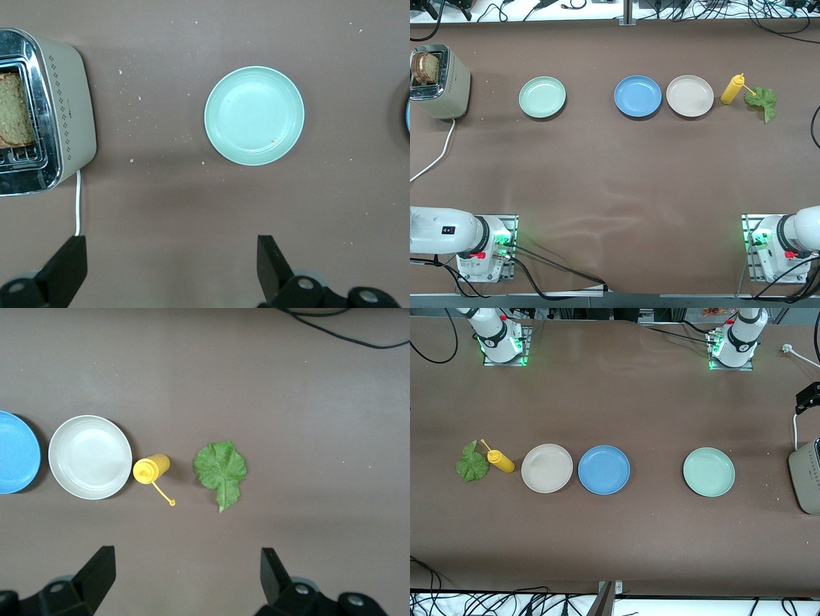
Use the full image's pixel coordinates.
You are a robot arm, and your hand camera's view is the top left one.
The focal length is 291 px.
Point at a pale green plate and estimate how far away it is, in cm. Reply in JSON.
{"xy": [255, 116], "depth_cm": 59.3}
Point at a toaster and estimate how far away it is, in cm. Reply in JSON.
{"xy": [66, 112], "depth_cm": 46.5}
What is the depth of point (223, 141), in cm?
59.7
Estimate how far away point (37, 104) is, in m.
0.42
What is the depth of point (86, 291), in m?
0.67
